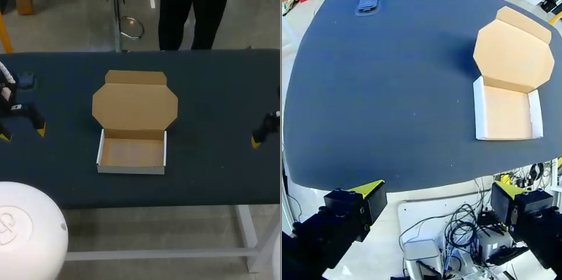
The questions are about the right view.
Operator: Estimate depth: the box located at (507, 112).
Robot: The depth is 13.8 inches.
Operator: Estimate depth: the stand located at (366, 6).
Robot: The depth is 11.7 inches.
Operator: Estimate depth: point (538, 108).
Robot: The depth is 12.9 inches.
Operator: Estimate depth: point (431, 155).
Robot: The depth is 12.8 inches.
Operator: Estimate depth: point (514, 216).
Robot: The depth is 2.5 inches.
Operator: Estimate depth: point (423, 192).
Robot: The depth is 41.4 inches.
